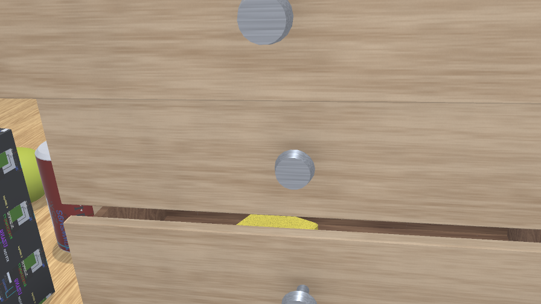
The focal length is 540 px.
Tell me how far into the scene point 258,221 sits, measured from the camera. 562 mm
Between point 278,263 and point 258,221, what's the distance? 139 mm
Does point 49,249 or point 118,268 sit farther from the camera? point 49,249
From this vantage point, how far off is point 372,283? 416 mm
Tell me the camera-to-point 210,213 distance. 632 mm
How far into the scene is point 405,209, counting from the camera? 389 mm
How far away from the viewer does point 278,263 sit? 425 mm
